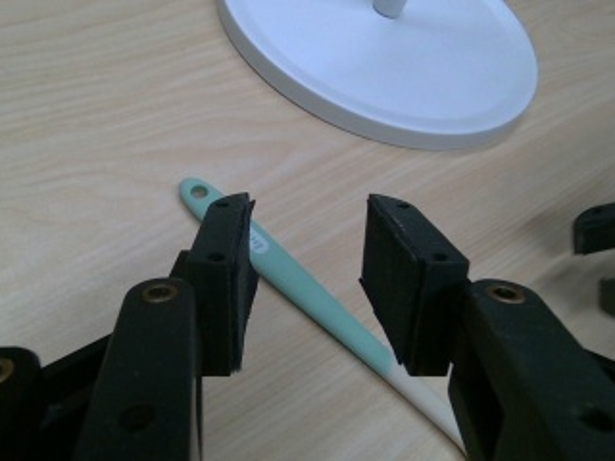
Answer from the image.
lens-to-surface at (239,312) distance ... 0.083 m
shallower of the surface at (131,362) and the brush at pixel (296,289) ... the surface at (131,362)
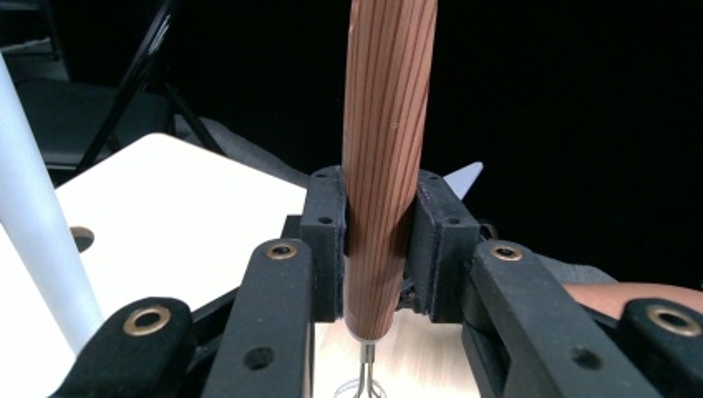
lens-to-surface at (120,126) distance ... 0.986 m
shallower of the surface at (475,73) and the handle at pixel (387,166) ... the handle at pixel (387,166)
